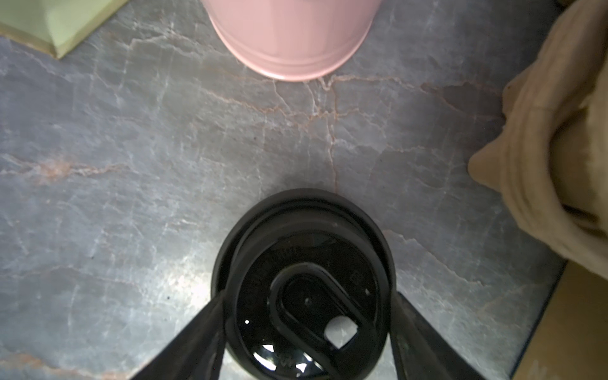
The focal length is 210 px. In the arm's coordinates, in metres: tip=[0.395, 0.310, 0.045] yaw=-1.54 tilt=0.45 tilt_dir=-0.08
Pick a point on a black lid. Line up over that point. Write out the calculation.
Black lid: at (304, 263)
Spot straight below the gripper: (305, 304)
Offset right in the picture ~ 0.001 m
Offset up in the picture ~ 0.019 m
Picture right, in the arm's axes = (cos(yaw), sin(yaw)) = (cos(-1.54), sin(-1.54)) = (0.031, -1.000)
Picture up, in the arm's axes = (-sin(yaw), cos(yaw)) = (1.000, 0.031)
Move = offset right * picture right + offset up * picture up = 0.001 * (0.031, -1.000) + 0.019 * (1.000, 0.031) = (0.019, 0.000) m
Goal = tip + move = (0.395, 0.310) + (0.019, 0.000) = (0.414, 0.310) m
Length of the move = sqrt(0.019**2 + 0.000**2) = 0.019 m
Lined up already (within 0.02 m)? 0.019 < 0.02, so yes
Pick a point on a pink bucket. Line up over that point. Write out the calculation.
Pink bucket: at (293, 35)
Spot straight below the gripper: (305, 304)
Offset right in the picture ~ -0.004 m
Offset up in the picture ~ 0.102 m
Picture right, in the arm's axes = (cos(yaw), sin(yaw)) = (cos(-1.54), sin(-1.54)) = (0.031, -1.000)
Picture up, in the arm's axes = (-sin(yaw), cos(yaw)) = (1.000, 0.031)
Move = offset right * picture right + offset up * picture up = -0.004 * (0.031, -1.000) + 0.102 * (1.000, 0.031) = (0.102, 0.007) m
Goal = tip + move = (0.395, 0.310) + (0.102, 0.007) = (0.497, 0.317) m
Length of the move = sqrt(0.102**2 + 0.007**2) = 0.102 m
Lined up already (within 0.02 m)? 0.102 >= 0.02, so no
